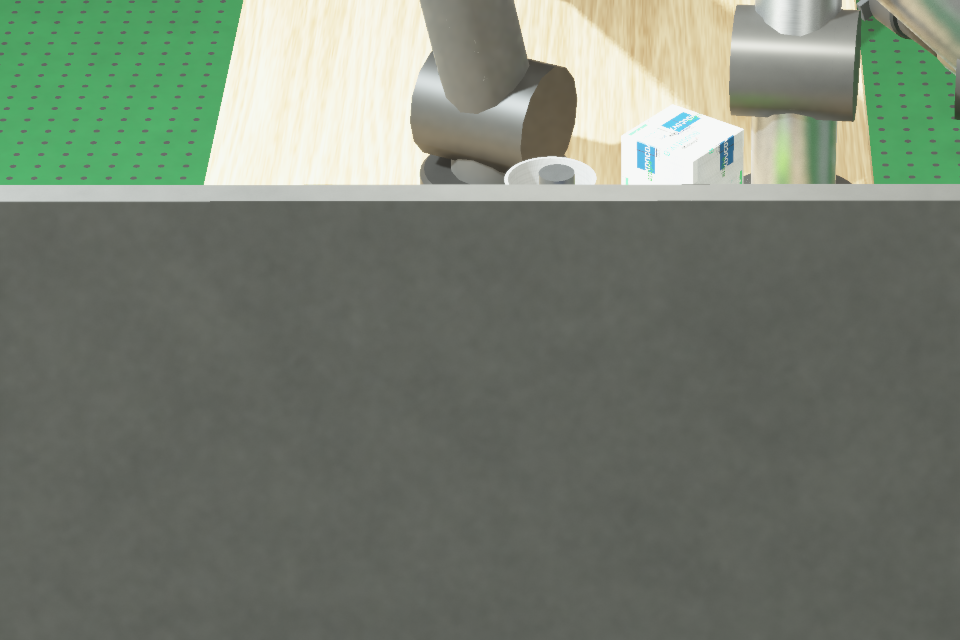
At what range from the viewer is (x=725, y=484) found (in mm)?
2322

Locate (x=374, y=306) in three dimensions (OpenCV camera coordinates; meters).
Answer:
(-0.063, -0.008, 2.267)

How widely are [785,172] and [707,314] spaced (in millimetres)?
1055

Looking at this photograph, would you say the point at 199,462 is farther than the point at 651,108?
No

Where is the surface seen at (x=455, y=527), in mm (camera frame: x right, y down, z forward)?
(-15, 128, 2346)

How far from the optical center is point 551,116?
11.040 ft

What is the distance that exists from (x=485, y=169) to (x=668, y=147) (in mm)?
339

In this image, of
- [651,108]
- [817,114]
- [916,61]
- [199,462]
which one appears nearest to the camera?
[199,462]

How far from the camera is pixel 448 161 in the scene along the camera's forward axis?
3.429 metres

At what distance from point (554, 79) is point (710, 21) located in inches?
16.76

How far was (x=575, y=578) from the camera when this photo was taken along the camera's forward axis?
7.750 feet

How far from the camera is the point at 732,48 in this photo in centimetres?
324.5

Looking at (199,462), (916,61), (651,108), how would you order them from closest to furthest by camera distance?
(199,462)
(651,108)
(916,61)

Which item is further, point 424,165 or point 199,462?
point 424,165

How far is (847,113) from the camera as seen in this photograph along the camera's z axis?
3255 mm

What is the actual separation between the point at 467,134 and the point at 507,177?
90 millimetres

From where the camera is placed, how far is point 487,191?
2.237 meters

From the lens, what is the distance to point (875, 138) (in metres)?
4.962

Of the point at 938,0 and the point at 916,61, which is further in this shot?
the point at 916,61

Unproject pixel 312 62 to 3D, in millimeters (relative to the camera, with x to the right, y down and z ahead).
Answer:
(-163, -250, 3682)

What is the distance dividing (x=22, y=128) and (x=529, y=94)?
1842mm

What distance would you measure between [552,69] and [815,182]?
0.253 metres

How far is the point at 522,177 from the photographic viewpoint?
3.303 m
